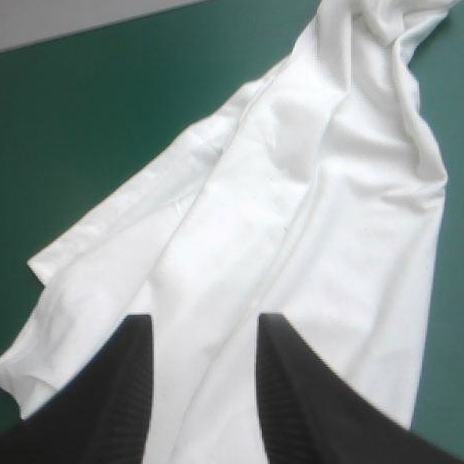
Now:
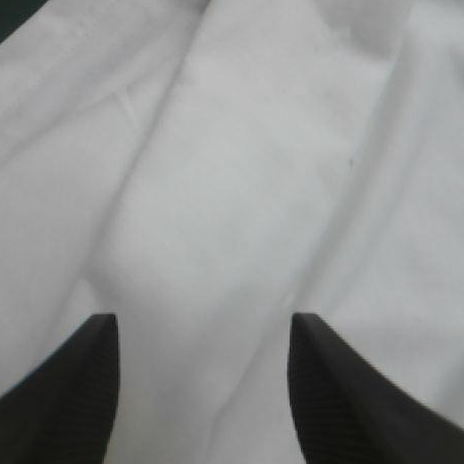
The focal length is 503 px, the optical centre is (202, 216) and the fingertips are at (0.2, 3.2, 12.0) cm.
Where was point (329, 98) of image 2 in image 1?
[276, 200]
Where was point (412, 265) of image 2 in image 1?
[327, 287]
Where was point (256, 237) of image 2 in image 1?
[233, 263]
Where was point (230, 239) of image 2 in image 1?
[220, 263]
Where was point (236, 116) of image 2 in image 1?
[227, 208]
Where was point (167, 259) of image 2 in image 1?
[187, 271]
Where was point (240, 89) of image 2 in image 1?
[230, 196]
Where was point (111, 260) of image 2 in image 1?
[161, 270]
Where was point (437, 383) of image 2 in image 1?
[344, 354]
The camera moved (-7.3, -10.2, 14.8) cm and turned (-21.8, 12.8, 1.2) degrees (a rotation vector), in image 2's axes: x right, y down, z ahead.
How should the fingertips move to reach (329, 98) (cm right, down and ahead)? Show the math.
Match in image 1: (276, 200)
Lens distortion: small
With the camera's turn undone = (276, 200) rotated by (21.8, -12.8, -1.2) degrees = (161, -4)
Disparity in x = 161 - 329 = -168 px
Pixels from centre = 161 - 202 = -41 px
Depth = (focal length * move right - pixels from centre * move ahead) / disparity = (503 * (-7.3) - (-41) * 14.8) / (-168) = (-3671.9 - (-606.8)) / (-168) = -3065.1 / (-168) = 18.2 cm
Right of the camera = (x - centre x) * depth / focal length = (329 - 202) * 18.2 / 503 = 4.6 cm
Down from the camera = (y - centre y) * depth / focal length = (98 - 216) * 18.2 / 503 = -4.3 cm
Offset = (right, down, depth) - fingertips = (4.6, -4.3, 18.2) - (0.2, 3.2, 12.0) = (4.4, -7.5, 6.2) cm
If I closed now, would that point be between the fingertips? no
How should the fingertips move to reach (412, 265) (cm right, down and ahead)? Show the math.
Match in image 1: (327, 287)
Lens distortion: small
With the camera's turn undone = (327, 287) rotated by (21.8, -12.8, -1.2) degrees = (212, 91)
Disparity in x = 212 - 412 = -200 px
Pixels from centre = 212 - 202 = 10 px
Depth = (focal length * move right - pixels from centre * move ahead) / disparity = (503 * (-7.3) - 10 * 14.8) / (-200) = (-3671.9 - 148) / (-200) = -3819.9 / (-200) = 19.1 cm
Right of the camera = (x - centre x) * depth / focal length = (412 - 202) * 19.1 / 503 = 8.0 cm
Down from the camera = (y - centre y) * depth / focal length = (265 - 216) * 19.1 / 503 = 1.9 cm
Offset = (right, down, depth) - fingertips = (8.0, 1.9, 19.1) - (0.2, 3.2, 12.0) = (7.8, -1.3, 7.1) cm
If I closed now, would that point be between the fingertips? no
